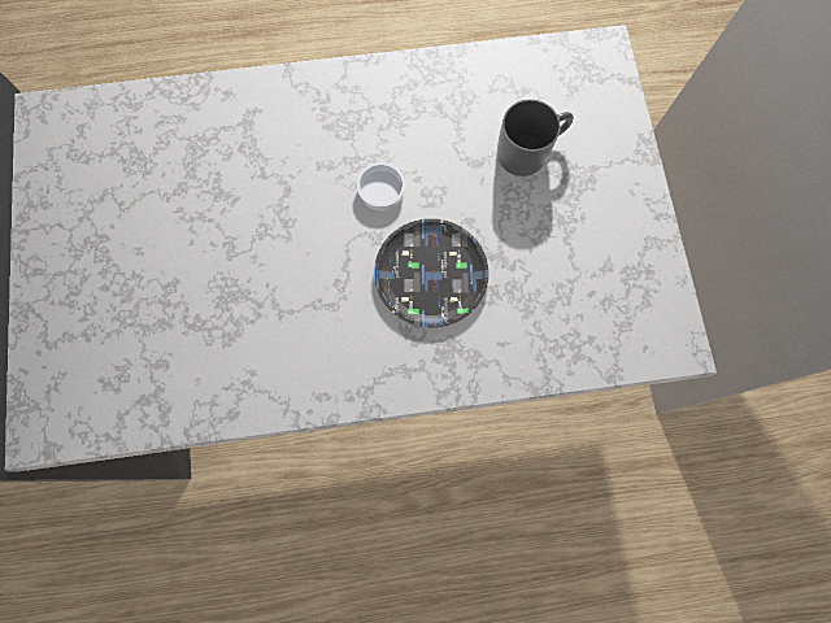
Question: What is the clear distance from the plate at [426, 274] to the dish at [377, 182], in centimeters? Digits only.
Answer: 3.1

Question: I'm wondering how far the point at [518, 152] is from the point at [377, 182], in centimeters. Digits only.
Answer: 19.0

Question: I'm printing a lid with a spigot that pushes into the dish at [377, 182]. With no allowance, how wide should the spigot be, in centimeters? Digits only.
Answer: 5.6

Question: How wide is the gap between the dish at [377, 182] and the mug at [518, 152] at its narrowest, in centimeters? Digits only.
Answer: 13.1

